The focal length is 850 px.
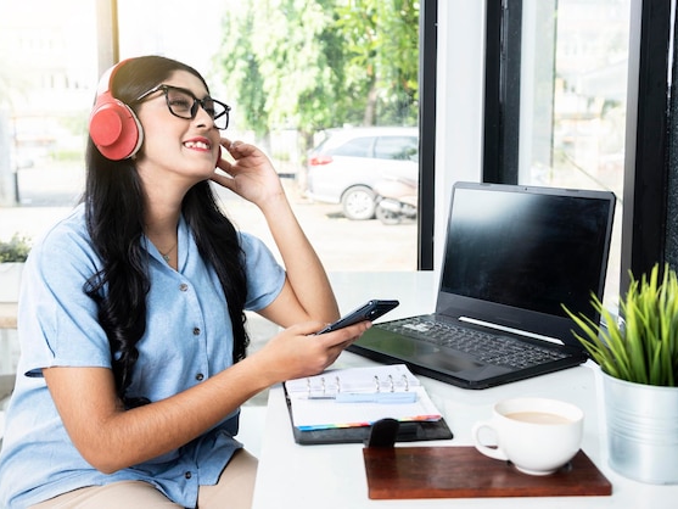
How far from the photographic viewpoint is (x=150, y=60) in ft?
4.60

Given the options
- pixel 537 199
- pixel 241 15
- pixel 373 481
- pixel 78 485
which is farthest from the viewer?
pixel 241 15

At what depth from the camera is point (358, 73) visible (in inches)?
124

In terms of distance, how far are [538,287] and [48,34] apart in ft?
7.77

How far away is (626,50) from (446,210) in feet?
3.29

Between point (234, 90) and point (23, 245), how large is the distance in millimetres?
989

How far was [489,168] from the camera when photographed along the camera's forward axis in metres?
2.34

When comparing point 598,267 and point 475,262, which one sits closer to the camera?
point 598,267

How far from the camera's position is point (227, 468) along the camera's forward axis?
1.40 metres

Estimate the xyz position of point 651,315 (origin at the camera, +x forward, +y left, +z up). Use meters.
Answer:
(0.89, -0.33, -0.06)

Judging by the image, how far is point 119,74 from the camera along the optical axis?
1372mm

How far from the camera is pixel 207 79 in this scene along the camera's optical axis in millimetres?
3087

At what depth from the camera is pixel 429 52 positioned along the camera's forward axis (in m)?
2.86

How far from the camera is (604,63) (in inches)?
65.9

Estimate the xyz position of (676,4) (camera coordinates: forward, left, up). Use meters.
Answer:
(1.26, -0.50, 0.37)

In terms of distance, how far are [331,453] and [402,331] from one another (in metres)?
0.57

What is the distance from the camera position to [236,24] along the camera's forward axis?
3117mm

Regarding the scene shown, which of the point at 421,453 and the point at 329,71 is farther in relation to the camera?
the point at 329,71

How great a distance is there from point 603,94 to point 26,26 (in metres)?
2.29

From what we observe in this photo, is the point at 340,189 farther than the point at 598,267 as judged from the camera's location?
Yes

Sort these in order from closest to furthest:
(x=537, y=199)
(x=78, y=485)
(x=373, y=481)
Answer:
(x=373, y=481), (x=78, y=485), (x=537, y=199)

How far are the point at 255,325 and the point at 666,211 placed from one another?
214cm

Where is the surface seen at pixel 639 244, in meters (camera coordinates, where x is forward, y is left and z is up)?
(1.33, -0.47, 0.02)
